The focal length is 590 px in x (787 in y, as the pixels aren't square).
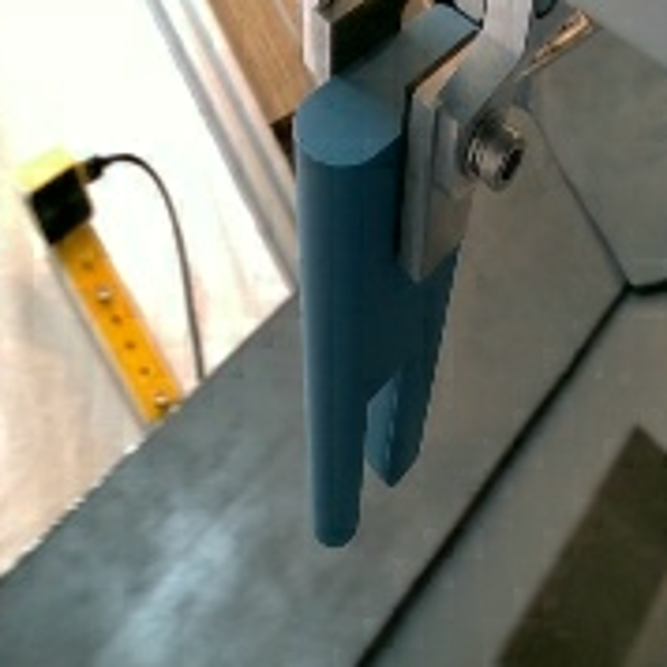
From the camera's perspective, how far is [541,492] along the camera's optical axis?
14.50 inches

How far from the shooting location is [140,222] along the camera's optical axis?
1.766ft

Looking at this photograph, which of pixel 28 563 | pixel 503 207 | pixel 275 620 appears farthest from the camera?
pixel 503 207

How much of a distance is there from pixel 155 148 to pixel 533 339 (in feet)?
1.190

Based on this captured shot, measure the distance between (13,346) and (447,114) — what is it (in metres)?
0.472

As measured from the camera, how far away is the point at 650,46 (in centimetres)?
6.3

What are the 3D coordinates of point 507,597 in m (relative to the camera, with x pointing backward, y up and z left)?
(-0.322, -0.110, -0.096)

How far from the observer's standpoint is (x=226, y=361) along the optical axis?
473mm

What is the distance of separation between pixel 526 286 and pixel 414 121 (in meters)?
0.402

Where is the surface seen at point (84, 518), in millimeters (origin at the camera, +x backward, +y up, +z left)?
(-410, -96, 172)

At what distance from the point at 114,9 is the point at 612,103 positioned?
46.0 cm

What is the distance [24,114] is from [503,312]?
0.425 m

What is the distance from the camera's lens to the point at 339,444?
17.6 centimetres

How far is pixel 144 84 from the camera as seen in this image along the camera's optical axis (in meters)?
0.550

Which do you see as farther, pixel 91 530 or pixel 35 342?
pixel 35 342

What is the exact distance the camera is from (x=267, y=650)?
13.91 inches

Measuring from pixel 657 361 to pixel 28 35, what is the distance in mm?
543

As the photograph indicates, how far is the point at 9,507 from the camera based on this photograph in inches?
18.17

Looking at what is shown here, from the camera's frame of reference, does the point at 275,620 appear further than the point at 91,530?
No

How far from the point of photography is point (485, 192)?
550mm

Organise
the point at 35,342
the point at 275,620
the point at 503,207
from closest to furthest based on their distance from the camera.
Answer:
1. the point at 275,620
2. the point at 35,342
3. the point at 503,207

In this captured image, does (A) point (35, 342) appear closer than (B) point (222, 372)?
No

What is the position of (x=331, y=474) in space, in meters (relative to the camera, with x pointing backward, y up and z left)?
(-0.187, -0.033, 0.000)
